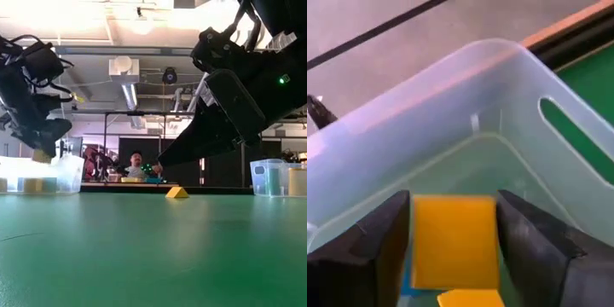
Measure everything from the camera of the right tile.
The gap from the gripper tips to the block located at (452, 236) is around 0.020 metres.
